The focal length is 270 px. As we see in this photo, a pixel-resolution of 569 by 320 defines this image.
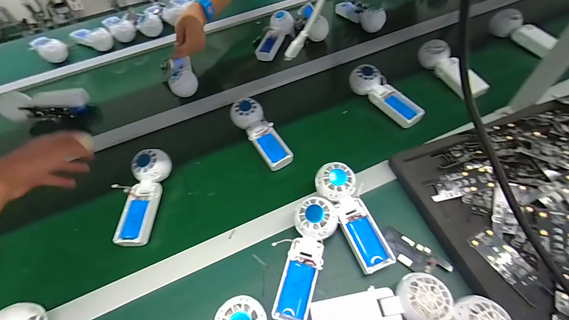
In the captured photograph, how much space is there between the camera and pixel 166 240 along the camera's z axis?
470mm

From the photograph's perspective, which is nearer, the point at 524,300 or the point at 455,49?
the point at 524,300

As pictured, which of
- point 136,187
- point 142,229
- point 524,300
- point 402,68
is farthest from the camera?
point 402,68

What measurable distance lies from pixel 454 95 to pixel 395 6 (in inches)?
25.05

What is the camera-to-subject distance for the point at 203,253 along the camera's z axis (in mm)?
434

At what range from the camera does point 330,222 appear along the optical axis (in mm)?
394

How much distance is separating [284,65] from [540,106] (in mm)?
592

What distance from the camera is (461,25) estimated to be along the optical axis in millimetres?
803

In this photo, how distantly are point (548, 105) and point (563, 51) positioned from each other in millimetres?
111

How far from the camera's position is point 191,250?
0.44m

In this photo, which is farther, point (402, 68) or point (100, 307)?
point (402, 68)

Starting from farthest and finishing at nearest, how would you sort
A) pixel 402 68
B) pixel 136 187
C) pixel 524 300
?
pixel 402 68 → pixel 136 187 → pixel 524 300

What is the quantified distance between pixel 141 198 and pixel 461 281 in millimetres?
530

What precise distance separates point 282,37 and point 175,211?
0.54 metres

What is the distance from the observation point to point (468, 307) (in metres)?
0.33

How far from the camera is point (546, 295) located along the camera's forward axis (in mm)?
352

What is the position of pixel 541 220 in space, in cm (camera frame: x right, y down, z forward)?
(36.3, 8.6, 38.3)

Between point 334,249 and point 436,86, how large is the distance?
1.562ft

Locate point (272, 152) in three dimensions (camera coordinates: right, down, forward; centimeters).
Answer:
(-2.3, -1.4, 51.8)

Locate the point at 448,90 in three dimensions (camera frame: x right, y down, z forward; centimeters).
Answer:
(36.9, -15.6, 61.2)

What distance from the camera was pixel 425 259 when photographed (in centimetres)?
39.6

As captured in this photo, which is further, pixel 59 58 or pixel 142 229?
pixel 59 58

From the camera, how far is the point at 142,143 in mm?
570
